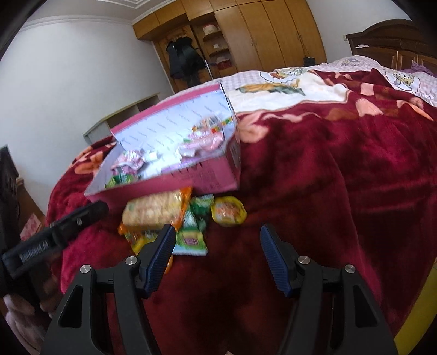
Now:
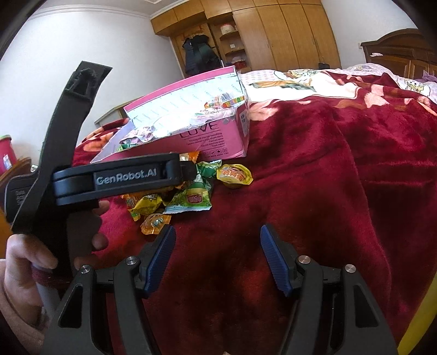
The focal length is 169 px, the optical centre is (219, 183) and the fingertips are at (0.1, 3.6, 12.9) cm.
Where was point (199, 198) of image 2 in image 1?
[194, 241]
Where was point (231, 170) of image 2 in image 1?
[225, 207]
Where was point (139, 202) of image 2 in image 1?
[140, 242]
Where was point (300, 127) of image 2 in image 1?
[292, 152]
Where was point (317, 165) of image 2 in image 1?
[310, 202]
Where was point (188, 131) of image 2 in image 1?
[179, 171]
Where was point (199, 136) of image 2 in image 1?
[191, 174]
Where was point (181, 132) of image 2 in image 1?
[172, 170]
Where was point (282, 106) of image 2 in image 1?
[272, 124]
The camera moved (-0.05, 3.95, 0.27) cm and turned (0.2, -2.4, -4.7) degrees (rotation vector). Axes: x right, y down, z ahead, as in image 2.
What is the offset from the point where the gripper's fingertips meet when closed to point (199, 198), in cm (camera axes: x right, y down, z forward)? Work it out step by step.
Match in image 1: (194, 241)
Lens distortion: small
Corrected for the turn = (194, 241) rotated by (-0.2, 2.4, 4.7) degrees = (197, 239)
Parallax in y = 239 - 198 = 41 px
Pixels from centre = 239 - 183 = 56 px
Depth = (focal length · move down - pixels from centre · move ahead) / parallax = (169 · 3.95 - 56 · 0.27) / 41 = (667.55 - 15.12) / 41 = 652.43 / 41 = 15.9 cm
Right of the camera = (x - centre x) · depth / focal length = (199 - 219) · 15.9 / 169 = -1.9 cm
Down from the camera = (y - centre y) · depth / focal length = (198 - 183) · 15.9 / 169 = 1.4 cm
Offset = (right, down, depth) - fingertips = (-1.9, 1.4, 15.9) - (0.1, 3.6, 12.9) = (-2.0, -2.2, 3.0) cm
Between the fingers? no
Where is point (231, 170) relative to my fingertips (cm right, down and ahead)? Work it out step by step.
Match in image 1: (225, 207)
Lens distortion: small
Corrected for the turn = (225, 207) rotated by (-0.2, 2.4, 4.7) degrees = (230, 208)
Parallax in y = 208 - 170 = 38 px
Pixels from centre = 208 - 183 = 25 px
Depth = (focal length · move down - pixels from centre · move ahead) / parallax = (169 · 3.95 - 25 · 0.27) / 38 = (667.55 - 6.75) / 38 = 660.8 / 38 = 17.4 cm
Right of the camera = (x - centre x) · depth / focal length = (231 - 219) · 17.4 / 169 = 1.2 cm
Down from the camera = (y - centre y) · depth / focal length = (170 - 183) · 17.4 / 169 = -1.3 cm
Offset = (right, down, depth) - fingertips = (1.2, -1.3, 17.4) - (0.1, 3.6, 12.9) = (1.1, -4.9, 4.5) cm
Between the fingers? no
